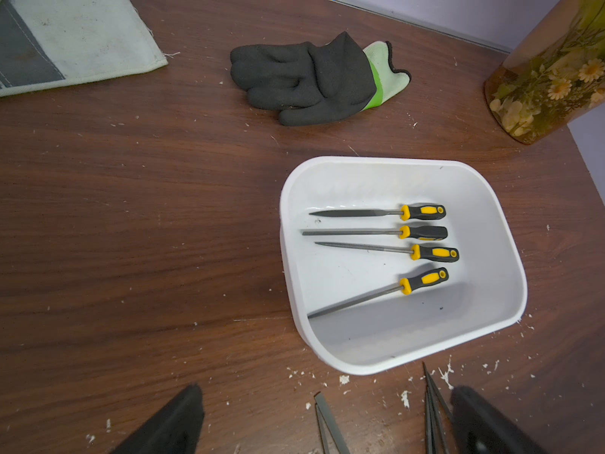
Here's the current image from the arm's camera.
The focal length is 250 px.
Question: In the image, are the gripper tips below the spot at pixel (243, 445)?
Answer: No.

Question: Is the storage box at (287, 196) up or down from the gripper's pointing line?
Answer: Up.

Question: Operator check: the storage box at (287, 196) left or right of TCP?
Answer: Left!

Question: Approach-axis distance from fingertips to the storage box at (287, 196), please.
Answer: Approximately 0.126m.

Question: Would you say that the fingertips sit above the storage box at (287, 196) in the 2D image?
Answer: No.

